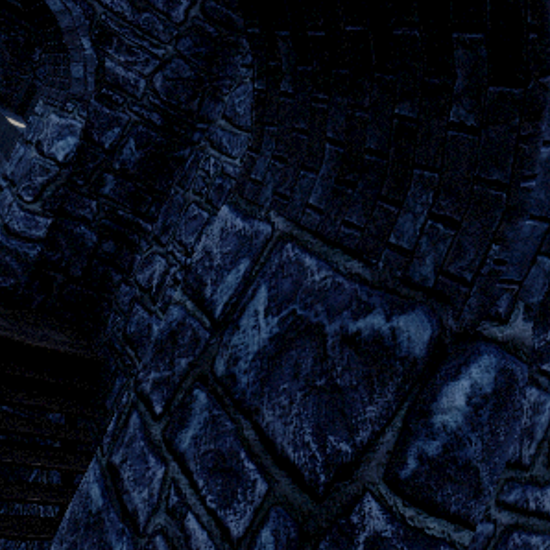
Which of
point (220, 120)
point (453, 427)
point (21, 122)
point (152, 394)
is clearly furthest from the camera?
point (21, 122)

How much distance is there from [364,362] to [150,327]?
598 centimetres

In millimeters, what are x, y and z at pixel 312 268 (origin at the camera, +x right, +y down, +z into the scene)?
(188, -32, 2730)

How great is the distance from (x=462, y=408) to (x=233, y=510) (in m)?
1.20

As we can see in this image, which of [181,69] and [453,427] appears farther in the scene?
[181,69]

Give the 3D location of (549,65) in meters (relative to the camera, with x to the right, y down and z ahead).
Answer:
(0.83, -0.64, 1.68)

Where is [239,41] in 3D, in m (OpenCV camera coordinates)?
(-0.48, -3.49, 8.99)

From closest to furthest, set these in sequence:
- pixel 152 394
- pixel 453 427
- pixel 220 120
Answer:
pixel 453 427
pixel 152 394
pixel 220 120

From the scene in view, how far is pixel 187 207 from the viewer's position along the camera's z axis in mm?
8331

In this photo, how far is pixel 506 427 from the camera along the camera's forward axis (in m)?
1.92

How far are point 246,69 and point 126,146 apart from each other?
2.19 metres

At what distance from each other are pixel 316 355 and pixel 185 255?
218 inches

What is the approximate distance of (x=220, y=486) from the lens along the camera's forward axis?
273 centimetres

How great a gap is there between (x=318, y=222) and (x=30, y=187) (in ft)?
22.5

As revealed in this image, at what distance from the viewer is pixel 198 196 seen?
818cm

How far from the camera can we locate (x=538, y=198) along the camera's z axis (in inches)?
71.7

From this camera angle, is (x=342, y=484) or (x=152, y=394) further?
(x=152, y=394)

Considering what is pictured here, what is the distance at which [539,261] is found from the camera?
6.35 feet

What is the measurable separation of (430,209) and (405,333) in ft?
1.58

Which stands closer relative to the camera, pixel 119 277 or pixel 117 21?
pixel 117 21

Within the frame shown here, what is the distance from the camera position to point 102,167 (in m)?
9.18

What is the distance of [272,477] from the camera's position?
2461mm

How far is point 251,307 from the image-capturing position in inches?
119
